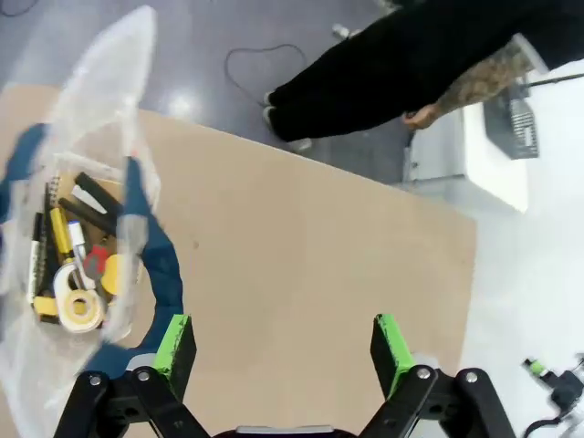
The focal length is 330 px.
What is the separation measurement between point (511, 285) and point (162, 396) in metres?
1.65

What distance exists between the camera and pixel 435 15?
0.64m

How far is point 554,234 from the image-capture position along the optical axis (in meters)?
1.12

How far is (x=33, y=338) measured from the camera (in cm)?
35.6

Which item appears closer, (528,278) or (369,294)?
(369,294)

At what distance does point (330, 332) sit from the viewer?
24.76 inches

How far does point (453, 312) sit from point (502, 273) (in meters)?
0.74

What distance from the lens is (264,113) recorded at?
159.2cm

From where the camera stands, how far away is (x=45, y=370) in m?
0.36

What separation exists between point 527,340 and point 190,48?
210.7 centimetres

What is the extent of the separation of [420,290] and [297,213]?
406 millimetres

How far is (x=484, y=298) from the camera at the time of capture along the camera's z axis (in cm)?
141.1

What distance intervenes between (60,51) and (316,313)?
152.0cm

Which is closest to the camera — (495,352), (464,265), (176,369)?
(176,369)

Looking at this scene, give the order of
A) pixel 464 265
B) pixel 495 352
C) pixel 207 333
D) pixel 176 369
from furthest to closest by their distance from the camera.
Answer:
pixel 495 352, pixel 464 265, pixel 207 333, pixel 176 369

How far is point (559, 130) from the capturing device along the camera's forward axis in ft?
3.63

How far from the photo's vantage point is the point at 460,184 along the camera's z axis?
64.91 inches

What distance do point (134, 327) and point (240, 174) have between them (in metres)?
0.30

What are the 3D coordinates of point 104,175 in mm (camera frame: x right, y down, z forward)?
(-258, -72, 422)

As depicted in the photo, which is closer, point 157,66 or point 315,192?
point 315,192

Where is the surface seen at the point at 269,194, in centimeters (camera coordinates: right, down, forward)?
(-2.7, -5.5, 58.2)

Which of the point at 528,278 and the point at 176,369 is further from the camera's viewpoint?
the point at 528,278

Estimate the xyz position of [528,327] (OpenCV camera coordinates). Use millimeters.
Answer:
(1102, 456, 1160)
